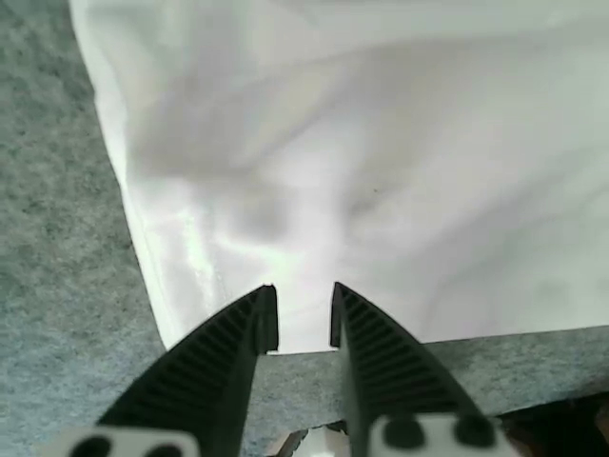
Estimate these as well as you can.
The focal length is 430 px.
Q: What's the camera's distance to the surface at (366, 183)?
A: 0.130 meters.
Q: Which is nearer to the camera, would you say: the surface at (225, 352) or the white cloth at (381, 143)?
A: The surface at (225, 352).
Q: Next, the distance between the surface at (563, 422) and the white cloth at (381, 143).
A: 0.237 meters.
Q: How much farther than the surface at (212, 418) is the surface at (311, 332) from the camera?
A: 0.097 meters.
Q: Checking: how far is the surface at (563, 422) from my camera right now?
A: 0.258 meters.
